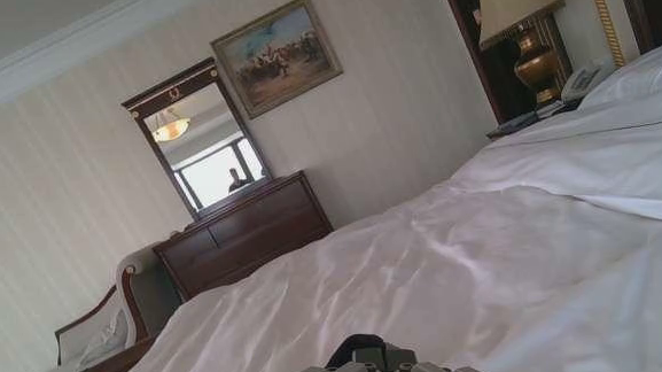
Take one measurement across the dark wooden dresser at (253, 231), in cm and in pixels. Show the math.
True size ≈ 111.8 cm
Opposite edges: (170, 275), (316, 199)
Size in pixels = √((316 - 170)² + (275 - 199)²) = 165 px
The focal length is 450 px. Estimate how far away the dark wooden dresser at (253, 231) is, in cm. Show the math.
Depth = focal length × true size / size in pixels = 450 × 111.8 / 165 = 304.9 cm
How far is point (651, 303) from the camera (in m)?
0.418
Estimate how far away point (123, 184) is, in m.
3.357
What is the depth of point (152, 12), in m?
3.165
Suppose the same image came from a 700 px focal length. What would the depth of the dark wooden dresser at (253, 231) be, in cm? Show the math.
Depth = focal length × true size / size in pixels = 700 × 111.8 / 165 = 474.3 cm
